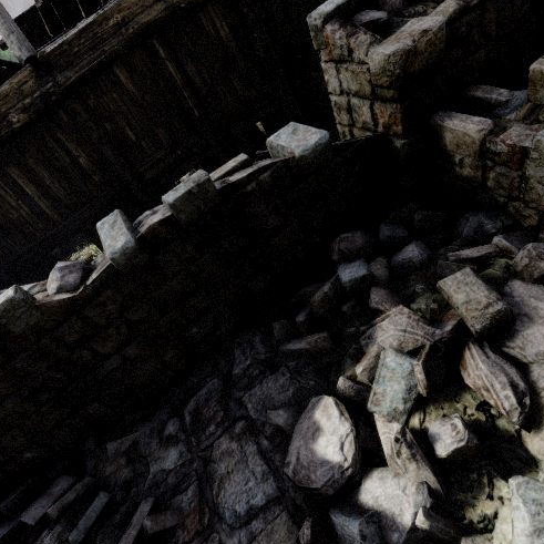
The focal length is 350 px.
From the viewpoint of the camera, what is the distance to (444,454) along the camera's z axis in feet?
9.45

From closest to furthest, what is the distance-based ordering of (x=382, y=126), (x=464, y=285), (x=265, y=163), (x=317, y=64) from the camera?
(x=464, y=285) → (x=265, y=163) → (x=382, y=126) → (x=317, y=64)

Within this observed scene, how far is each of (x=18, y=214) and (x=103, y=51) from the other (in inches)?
168

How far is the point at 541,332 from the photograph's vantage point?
3183mm

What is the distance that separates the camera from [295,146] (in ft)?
14.3

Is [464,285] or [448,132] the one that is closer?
[464,285]

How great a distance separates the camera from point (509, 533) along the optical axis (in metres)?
2.80

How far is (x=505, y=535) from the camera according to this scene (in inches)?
111

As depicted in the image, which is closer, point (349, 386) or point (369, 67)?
point (349, 386)

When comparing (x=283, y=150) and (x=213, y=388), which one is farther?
(x=213, y=388)

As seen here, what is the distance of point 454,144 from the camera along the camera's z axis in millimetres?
4442

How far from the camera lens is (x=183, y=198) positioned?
12.4 feet

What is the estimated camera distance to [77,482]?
438cm

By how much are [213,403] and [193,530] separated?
1465 millimetres

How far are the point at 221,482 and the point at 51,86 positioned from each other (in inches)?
339

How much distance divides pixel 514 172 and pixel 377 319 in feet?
6.79

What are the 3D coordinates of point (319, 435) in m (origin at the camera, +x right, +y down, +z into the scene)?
(0.46, 1.63, 3.45)

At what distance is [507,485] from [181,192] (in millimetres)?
3933

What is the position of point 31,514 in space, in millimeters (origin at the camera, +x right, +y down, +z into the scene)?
(-3015, 3046, 3957)

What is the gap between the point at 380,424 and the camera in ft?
10.6

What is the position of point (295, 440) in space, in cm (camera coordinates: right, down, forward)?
(24, 180, 368)

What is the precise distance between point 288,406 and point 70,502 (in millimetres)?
2983

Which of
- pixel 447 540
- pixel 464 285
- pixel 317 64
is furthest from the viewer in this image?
pixel 317 64
